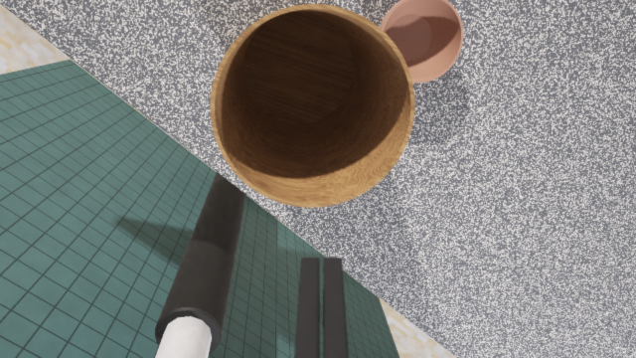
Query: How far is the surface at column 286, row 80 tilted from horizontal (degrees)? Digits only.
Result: 0
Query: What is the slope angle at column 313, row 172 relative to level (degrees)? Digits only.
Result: 90
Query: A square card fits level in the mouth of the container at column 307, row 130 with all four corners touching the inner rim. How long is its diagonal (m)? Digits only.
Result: 0.128
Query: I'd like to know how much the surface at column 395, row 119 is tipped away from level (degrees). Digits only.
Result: 90
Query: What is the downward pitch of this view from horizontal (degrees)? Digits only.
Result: 69
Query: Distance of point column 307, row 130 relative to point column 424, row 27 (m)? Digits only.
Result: 0.179
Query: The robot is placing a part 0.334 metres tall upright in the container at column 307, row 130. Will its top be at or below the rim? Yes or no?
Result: no
